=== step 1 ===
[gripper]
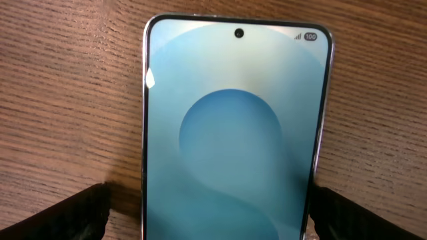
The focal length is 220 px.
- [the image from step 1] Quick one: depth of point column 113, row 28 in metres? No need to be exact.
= 0.09
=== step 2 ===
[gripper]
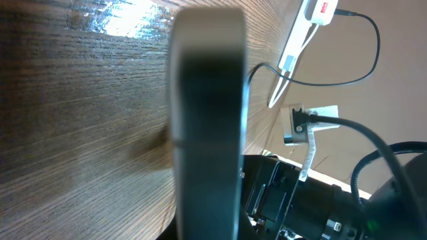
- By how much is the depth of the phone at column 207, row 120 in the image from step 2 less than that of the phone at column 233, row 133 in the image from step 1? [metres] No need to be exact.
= 0.04
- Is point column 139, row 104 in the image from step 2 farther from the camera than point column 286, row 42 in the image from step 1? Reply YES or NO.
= YES
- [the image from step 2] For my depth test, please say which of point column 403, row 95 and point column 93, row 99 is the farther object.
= point column 403, row 95
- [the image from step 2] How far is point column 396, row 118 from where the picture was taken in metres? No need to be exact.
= 0.73
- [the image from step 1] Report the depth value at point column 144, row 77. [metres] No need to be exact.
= 0.09
